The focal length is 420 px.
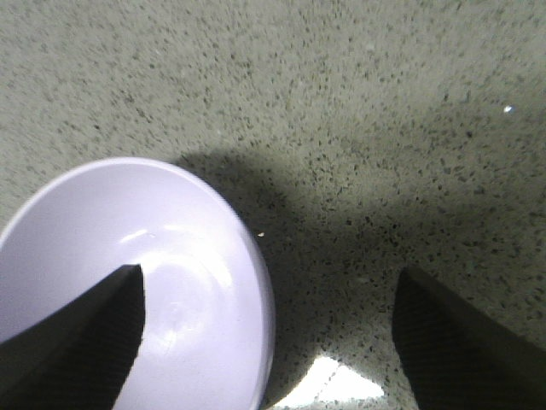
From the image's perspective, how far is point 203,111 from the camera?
0.242m

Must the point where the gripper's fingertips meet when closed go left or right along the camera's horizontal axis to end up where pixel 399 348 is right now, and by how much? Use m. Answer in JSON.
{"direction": "right", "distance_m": 0.034}

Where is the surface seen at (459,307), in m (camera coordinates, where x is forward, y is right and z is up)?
(0.096, 0.042, -0.026)

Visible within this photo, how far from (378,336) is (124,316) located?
0.424ft

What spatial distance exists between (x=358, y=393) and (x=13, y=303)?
0.523 ft

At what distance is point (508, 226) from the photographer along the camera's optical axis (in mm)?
188

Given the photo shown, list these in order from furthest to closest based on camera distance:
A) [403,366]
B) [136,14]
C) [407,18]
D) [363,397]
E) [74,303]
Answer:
1. [136,14]
2. [407,18]
3. [363,397]
4. [403,366]
5. [74,303]

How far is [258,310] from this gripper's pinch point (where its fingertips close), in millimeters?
82

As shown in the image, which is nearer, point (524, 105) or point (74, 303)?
point (74, 303)

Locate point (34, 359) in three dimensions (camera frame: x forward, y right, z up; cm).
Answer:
(7.1, -3.9, -2.8)

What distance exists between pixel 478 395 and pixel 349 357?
4.89 inches

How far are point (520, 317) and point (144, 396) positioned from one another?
0.171m

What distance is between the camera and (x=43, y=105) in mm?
280

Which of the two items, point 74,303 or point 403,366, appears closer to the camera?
point 74,303

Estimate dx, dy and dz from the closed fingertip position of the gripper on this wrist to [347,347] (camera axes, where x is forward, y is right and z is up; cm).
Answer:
(7.6, 3.4, -4.2)

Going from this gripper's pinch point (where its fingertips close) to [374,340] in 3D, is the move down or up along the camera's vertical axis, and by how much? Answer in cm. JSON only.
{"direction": "down", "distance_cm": 3.7}

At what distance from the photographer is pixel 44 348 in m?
0.075

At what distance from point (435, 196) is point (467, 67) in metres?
0.065

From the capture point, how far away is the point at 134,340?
110mm

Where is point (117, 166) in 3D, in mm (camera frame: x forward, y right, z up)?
(188, -68, 11)

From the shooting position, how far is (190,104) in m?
0.245

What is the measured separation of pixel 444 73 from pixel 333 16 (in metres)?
0.067

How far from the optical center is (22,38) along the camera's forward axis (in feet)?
0.983

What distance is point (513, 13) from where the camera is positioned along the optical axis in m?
0.207

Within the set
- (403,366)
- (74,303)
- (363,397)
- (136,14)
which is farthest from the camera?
(136,14)

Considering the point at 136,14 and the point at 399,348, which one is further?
the point at 136,14

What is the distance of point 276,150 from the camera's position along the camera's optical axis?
0.225m
